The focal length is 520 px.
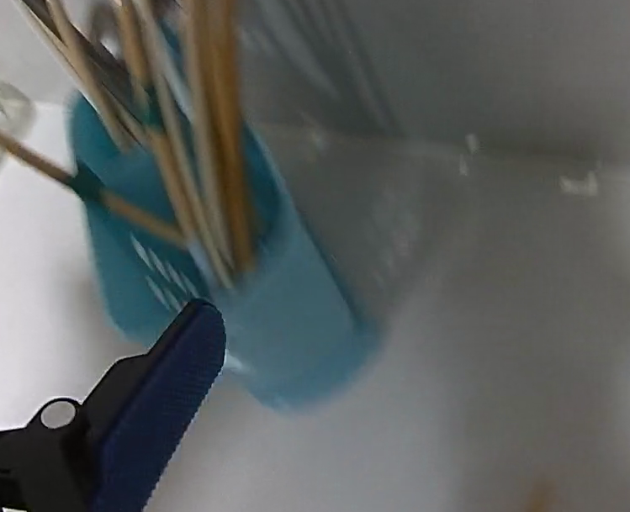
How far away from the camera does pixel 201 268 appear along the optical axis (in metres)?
0.228

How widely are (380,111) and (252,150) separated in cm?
12.7

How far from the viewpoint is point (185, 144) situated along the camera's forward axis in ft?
0.691

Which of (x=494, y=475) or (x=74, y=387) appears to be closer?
(x=494, y=475)

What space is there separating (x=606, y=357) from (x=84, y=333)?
0.334 meters

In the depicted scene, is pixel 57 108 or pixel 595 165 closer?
pixel 595 165

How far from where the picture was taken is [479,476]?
9.18 inches

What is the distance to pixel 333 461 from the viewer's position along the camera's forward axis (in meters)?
0.260

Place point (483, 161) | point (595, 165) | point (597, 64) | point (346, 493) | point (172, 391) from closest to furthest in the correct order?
point (172, 391), point (597, 64), point (346, 493), point (595, 165), point (483, 161)

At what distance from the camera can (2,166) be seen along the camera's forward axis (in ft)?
1.572

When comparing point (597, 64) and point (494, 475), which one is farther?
point (494, 475)

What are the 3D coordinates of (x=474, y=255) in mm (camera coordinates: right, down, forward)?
(90, 1, 284)

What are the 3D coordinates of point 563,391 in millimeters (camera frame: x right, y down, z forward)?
(121, 73, 236)

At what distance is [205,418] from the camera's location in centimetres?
29.3

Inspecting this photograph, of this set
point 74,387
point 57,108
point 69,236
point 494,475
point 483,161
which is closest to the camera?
point 494,475

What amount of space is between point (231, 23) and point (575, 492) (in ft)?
0.863

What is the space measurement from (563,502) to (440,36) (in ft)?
0.792

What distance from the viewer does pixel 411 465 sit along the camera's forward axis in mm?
247

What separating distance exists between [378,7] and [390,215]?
0.418 ft

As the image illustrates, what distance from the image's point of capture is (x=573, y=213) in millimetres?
273

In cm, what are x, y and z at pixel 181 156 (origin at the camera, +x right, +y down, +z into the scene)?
(-5.7, -3.9, 21.1)

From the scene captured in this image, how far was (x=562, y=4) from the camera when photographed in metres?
0.186

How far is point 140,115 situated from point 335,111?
0.129 m
